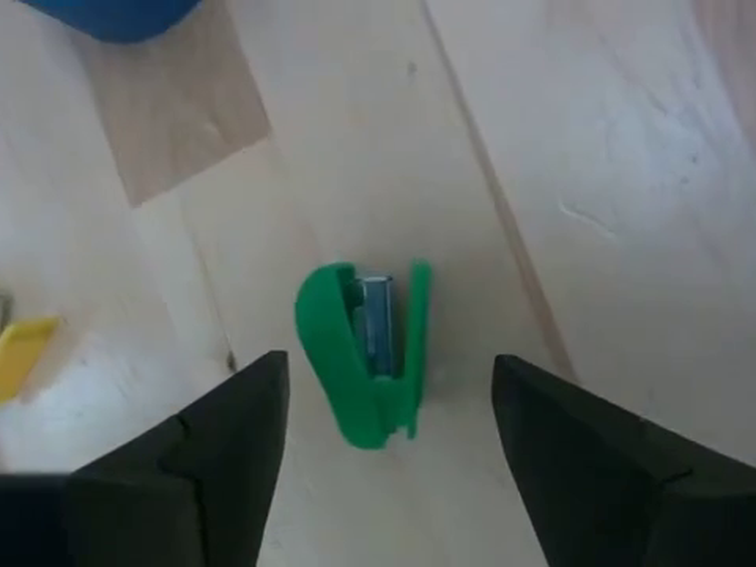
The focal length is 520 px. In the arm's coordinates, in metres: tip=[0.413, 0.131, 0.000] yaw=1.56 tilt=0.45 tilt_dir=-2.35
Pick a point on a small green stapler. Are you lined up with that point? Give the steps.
Small green stapler: at (367, 353)
Spot straight below the gripper: (393, 373)
Gap right in the image ≈ -0.004 m
Gap up in the image ≈ 0.005 m
Image right, in the arm's axes = (cos(yaw), sin(yaw)) = (cos(1.56), sin(1.56)) = (0.011, 1.000)
Image up, in the arm's axes = (-sin(yaw), cos(yaw)) = (-1.000, 0.011)
Move = gap right · image right + gap up · image up = -0.004 · (0.011, 1.000) + 0.005 · (-1.000, 0.011) = (-0.005, -0.004) m
Target = tip + move = (0.413, 0.131) + (-0.005, -0.004) = (0.408, 0.127) m
Distance to move = √((-0.005)² + (-0.004)²) = 0.006 m
Lined up (within 0.02 m)? 0.006 < 0.02, so yes
